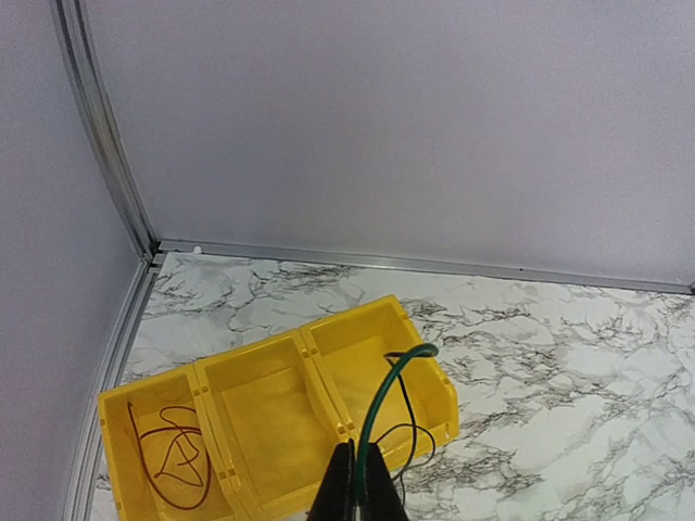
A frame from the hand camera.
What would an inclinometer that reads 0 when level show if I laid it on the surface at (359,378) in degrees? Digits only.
1
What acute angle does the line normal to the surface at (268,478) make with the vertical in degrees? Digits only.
2
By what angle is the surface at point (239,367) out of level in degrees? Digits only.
88
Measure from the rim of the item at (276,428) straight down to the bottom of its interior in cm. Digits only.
7.7
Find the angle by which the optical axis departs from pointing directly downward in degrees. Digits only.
40
